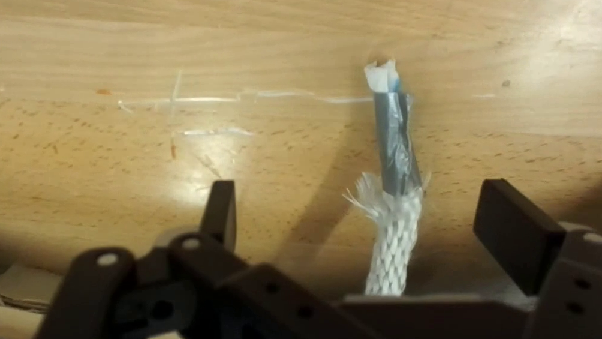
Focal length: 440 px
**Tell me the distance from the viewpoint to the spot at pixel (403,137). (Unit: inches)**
8.8 in.

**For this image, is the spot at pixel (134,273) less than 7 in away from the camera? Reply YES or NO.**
YES.

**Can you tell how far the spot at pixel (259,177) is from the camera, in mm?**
257 mm.

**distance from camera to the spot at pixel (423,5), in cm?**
20.4 cm.

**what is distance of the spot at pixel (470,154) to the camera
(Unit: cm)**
24.0 cm.

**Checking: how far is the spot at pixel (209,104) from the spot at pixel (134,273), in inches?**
5.7 in.

